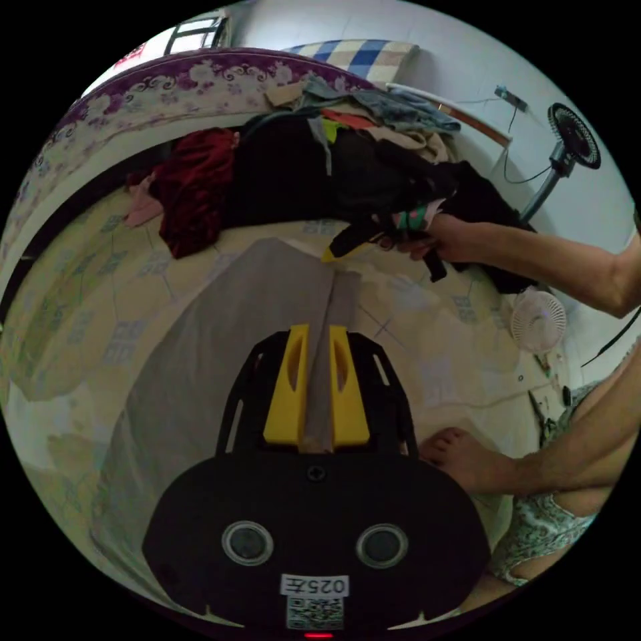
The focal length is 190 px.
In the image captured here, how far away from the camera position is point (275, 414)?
0.069 metres

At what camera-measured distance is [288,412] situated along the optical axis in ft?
0.229

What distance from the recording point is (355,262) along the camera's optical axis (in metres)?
0.352

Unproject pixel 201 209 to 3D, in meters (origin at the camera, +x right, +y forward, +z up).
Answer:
(-0.255, 0.291, 0.244)

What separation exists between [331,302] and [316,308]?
2.7 cm

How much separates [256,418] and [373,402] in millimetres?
49

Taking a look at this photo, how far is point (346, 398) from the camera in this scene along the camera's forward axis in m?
0.076

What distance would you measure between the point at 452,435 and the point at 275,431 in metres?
0.275

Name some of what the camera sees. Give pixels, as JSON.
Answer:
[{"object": "grey shorts", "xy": [220, 347]}]

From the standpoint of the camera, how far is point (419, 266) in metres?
0.406

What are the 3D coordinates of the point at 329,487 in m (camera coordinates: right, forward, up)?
(0.001, 0.041, -0.045)

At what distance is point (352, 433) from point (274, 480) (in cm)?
3.2

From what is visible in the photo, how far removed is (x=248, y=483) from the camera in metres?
0.041

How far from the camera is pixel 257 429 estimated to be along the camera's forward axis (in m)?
0.063

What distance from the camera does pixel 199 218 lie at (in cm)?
29.0
